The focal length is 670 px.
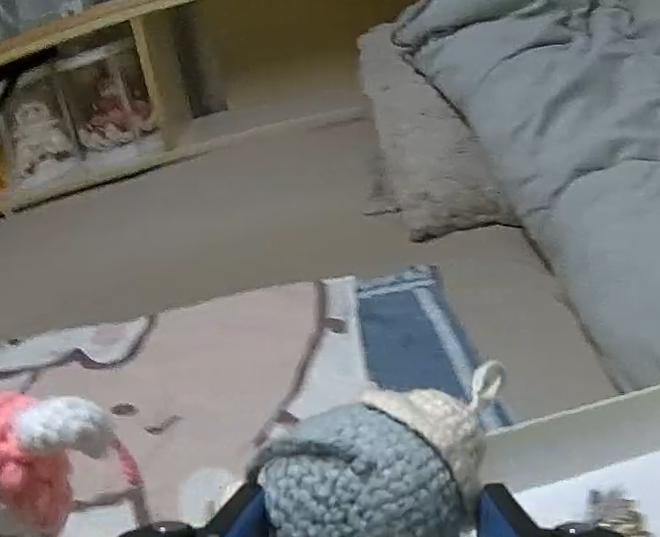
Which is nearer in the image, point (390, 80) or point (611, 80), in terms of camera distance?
point (611, 80)

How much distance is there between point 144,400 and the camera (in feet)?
1.816

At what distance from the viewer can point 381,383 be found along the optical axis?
0.495 meters

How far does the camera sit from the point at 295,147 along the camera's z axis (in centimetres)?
108.7

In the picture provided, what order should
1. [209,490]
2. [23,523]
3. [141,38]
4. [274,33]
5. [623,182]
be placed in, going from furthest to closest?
[274,33], [141,38], [623,182], [209,490], [23,523]

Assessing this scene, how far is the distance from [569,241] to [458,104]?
265mm

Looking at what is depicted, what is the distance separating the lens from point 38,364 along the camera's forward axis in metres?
0.638

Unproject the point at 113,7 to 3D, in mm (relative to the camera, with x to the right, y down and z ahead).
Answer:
(-366, -440, 1028)

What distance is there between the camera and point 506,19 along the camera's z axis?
2.346ft

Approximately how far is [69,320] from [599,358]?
0.568 metres

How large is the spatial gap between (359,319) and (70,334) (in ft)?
1.021

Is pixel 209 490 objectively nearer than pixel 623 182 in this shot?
Yes

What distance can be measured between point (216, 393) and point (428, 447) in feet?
1.401

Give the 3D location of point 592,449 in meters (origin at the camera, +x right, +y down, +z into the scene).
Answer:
(0.157, 0.107, 0.371)

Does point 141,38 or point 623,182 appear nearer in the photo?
point 623,182

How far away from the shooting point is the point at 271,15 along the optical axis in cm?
129.4

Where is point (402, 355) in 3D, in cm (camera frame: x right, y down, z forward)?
(5.7, 6.8, 52.4)

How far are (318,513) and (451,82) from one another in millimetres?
686

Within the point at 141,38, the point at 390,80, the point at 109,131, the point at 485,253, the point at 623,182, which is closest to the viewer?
the point at 623,182

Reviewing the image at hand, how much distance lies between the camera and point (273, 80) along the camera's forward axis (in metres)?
1.351

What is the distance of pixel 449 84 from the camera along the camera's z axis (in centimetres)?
74.6

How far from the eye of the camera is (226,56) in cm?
133.4

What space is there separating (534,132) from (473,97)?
0.108m
